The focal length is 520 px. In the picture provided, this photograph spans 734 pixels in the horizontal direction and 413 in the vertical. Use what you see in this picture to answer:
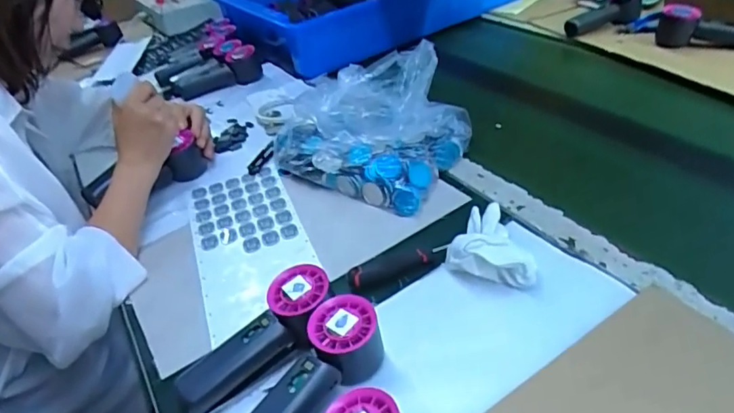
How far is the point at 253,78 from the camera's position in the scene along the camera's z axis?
3.265ft

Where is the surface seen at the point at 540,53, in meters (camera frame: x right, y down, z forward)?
(0.346, -0.304, 1.029)

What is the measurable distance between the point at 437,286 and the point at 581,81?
704mm

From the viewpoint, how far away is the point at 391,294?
50.9 cm

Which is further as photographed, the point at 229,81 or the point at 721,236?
the point at 229,81

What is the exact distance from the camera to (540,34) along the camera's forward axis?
1001mm

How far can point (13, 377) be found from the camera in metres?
0.628

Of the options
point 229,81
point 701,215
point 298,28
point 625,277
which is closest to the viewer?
point 625,277

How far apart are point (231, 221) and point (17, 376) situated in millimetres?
318

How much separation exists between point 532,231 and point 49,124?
78.3 cm

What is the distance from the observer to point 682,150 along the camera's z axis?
638 millimetres

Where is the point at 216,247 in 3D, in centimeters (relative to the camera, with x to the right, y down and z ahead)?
(-17.9, 4.9, 61.3)

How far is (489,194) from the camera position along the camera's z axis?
60.6 cm

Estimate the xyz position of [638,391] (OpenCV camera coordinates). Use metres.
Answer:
(0.223, 0.152, 0.424)

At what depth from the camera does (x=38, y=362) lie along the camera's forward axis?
65.0 centimetres

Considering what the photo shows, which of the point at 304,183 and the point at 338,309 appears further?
the point at 304,183

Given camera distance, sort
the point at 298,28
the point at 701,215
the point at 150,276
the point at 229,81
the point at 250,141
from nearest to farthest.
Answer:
the point at 150,276 < the point at 701,215 < the point at 250,141 < the point at 298,28 < the point at 229,81

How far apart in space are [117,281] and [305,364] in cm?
26.8

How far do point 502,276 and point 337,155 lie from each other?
0.894ft

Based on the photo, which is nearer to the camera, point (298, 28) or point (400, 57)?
point (400, 57)

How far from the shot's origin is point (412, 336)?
476 mm

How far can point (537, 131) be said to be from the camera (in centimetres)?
75.4

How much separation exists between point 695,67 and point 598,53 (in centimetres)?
16.3
